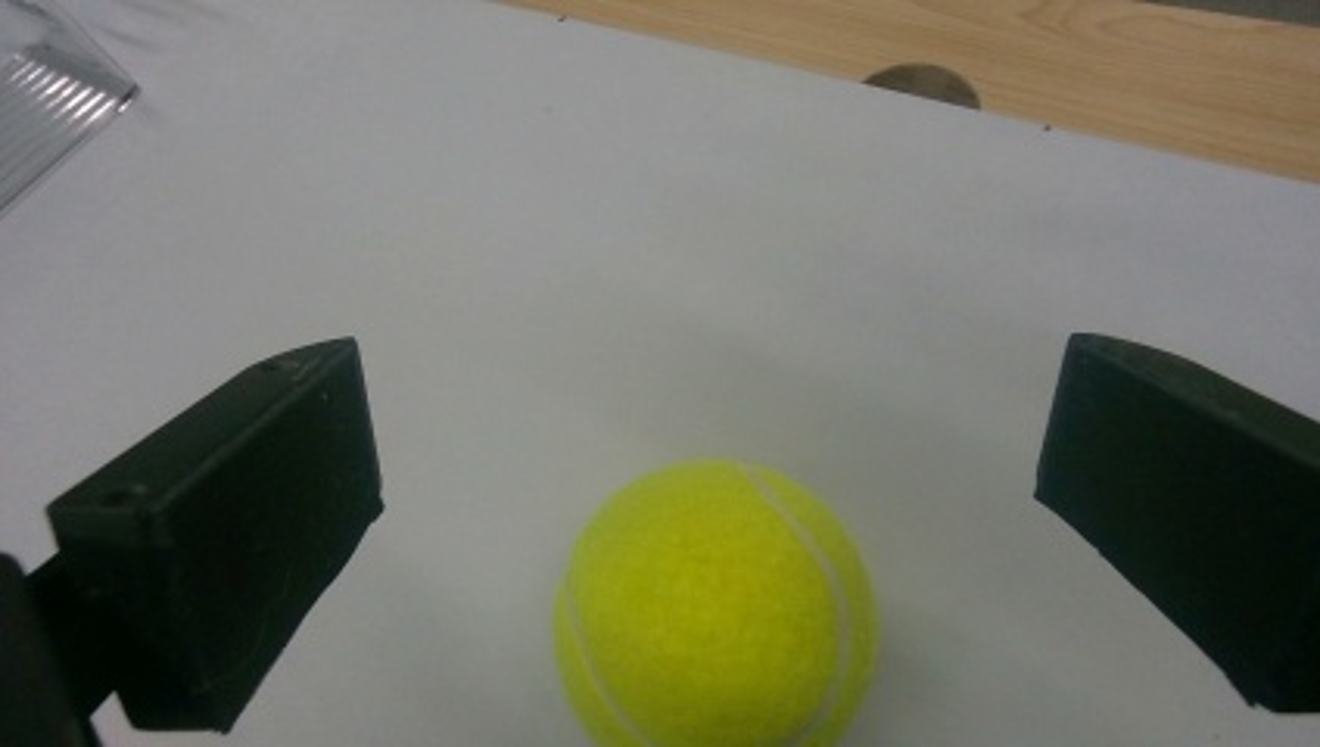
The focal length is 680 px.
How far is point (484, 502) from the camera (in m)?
0.200
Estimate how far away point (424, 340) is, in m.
0.231
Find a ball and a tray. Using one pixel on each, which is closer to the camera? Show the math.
Ball: pixel (717, 608), depth ≈ 11.4 cm
Tray: pixel (54, 94), depth ≈ 33.4 cm
Depths: 11.4 < 33.4
Closer: ball
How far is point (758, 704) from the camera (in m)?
0.112
